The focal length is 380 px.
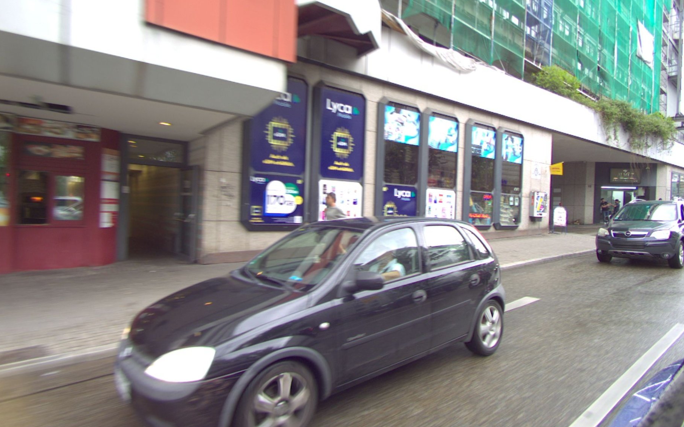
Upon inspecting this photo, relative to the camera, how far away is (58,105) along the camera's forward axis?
6862 mm

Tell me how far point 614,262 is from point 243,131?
10241 mm

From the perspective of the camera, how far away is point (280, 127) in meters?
9.23

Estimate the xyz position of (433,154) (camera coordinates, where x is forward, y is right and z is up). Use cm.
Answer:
(1373, 335, 209)

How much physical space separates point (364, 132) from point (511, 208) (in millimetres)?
7677

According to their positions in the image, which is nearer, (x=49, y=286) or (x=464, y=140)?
(x=49, y=286)

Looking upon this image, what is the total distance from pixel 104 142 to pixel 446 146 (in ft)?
32.0

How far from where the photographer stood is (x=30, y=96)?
574 centimetres

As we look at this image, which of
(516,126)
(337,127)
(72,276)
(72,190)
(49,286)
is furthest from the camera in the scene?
(516,126)

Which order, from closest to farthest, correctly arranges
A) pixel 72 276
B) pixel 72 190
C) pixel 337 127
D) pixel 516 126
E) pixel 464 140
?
pixel 72 276 → pixel 72 190 → pixel 337 127 → pixel 464 140 → pixel 516 126

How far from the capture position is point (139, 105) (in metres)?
6.10

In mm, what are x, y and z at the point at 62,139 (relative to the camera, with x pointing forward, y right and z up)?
(7501, -5563, 1423)

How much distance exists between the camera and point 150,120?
7.18 metres

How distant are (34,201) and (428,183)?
13318 mm

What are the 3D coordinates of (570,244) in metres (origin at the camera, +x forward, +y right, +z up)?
(13.34, 8.13, -1.08)

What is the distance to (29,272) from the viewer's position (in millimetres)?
7069

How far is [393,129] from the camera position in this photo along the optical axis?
11.2 m

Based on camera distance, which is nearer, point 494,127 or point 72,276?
point 72,276

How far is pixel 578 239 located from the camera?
1498cm

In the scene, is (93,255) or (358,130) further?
(358,130)

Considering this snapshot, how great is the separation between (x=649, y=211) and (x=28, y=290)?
1506 centimetres

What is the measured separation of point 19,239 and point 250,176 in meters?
4.51

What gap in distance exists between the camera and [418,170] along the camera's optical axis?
11.9m
